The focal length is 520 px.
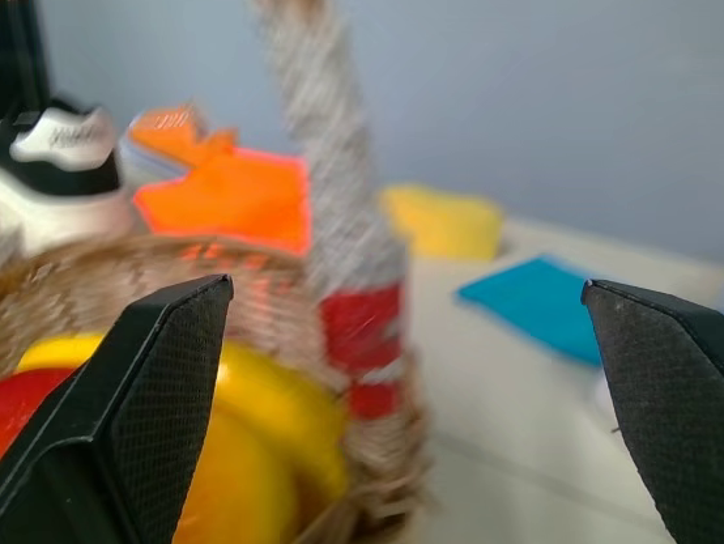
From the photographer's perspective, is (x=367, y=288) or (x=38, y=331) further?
(x=38, y=331)

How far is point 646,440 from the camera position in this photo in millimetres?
81

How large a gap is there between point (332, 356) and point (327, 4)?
0.072m

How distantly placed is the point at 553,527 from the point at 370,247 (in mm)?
195

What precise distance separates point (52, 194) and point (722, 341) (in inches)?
18.49

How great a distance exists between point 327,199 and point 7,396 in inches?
4.99

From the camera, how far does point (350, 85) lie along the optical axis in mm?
102

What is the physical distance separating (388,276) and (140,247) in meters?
0.169

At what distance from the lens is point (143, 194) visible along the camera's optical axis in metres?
0.432

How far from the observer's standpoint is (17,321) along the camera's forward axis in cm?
22.2

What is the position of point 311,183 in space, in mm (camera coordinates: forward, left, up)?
(104, 10, 18)

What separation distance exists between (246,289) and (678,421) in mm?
207

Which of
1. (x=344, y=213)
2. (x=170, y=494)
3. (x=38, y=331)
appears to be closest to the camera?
(x=170, y=494)

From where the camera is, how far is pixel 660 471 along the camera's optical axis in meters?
0.077

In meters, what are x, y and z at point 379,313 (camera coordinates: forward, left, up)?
(0.112, -0.004, -0.009)

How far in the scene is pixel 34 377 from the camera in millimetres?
161

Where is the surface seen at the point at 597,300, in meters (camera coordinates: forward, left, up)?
(0.098, -0.045, -0.005)

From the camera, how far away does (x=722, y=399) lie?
64mm

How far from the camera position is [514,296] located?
42.5 cm

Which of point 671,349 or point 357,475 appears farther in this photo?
point 357,475

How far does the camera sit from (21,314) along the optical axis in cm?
22.3

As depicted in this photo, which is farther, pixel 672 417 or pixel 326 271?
pixel 326 271

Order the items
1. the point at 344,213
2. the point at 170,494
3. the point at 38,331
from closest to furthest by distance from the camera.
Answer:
the point at 170,494
the point at 344,213
the point at 38,331
